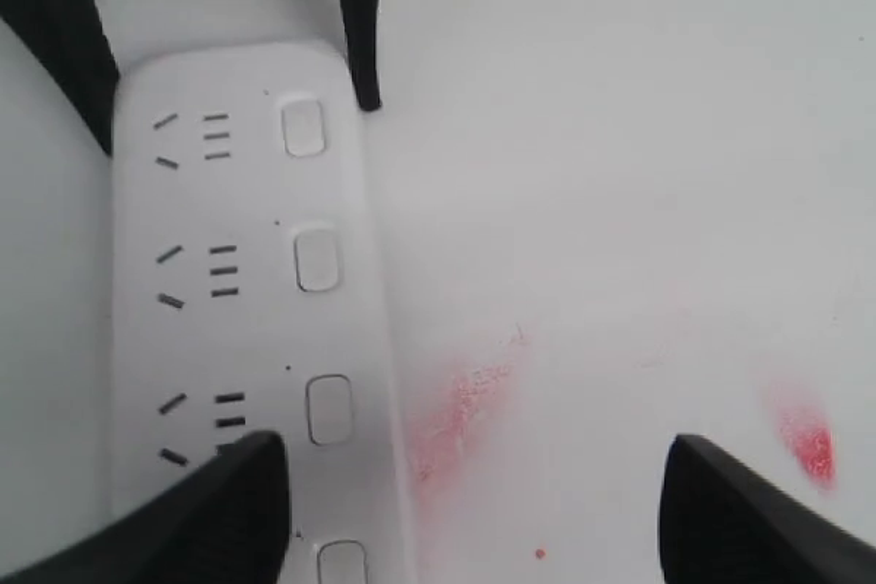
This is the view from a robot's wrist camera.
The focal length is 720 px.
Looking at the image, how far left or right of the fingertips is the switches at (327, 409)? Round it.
left 0.04 m
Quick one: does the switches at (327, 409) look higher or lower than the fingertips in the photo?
higher
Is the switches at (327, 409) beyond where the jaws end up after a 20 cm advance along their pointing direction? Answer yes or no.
no
